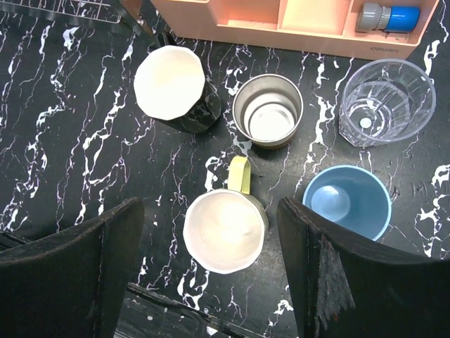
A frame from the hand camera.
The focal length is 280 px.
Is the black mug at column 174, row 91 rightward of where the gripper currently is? No.
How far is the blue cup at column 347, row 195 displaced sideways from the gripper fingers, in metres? Right by 0.164 metres.
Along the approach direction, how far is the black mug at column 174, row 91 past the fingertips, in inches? 7.0 inches.
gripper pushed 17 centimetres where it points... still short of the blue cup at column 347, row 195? No.
